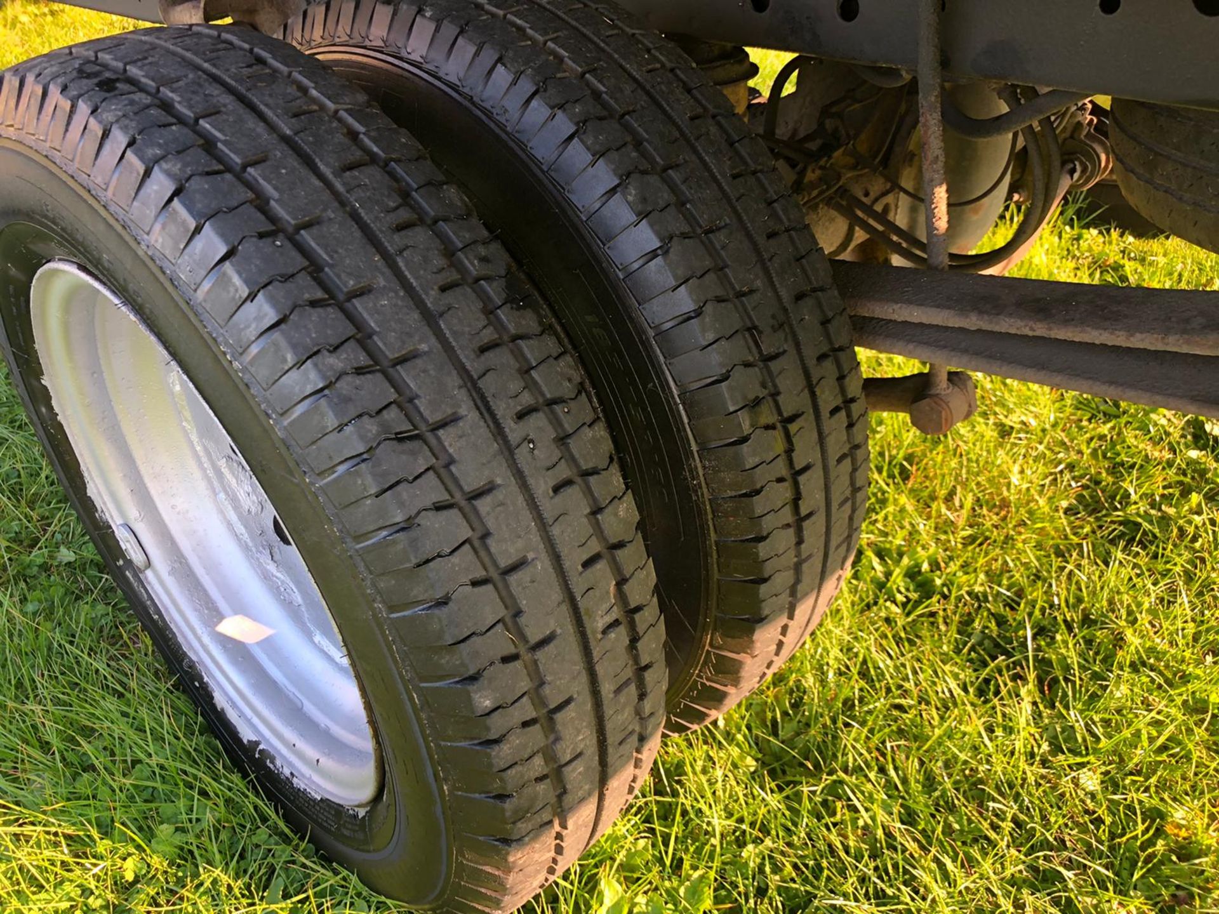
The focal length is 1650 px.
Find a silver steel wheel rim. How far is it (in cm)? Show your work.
Position in the image: (202, 539)
Endpoints: (46, 268), (360, 802)
Span in pixels = √((360 − 46)² + (802 − 268)²) = 619 px
True span ≈ 42.0 cm
Distance = focal length × true span ÷ span in pixels = 1650 × 42.0 ÷ 619 = 112.0 cm
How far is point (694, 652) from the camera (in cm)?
101.6
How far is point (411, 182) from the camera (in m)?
0.860
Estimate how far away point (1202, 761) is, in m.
1.101
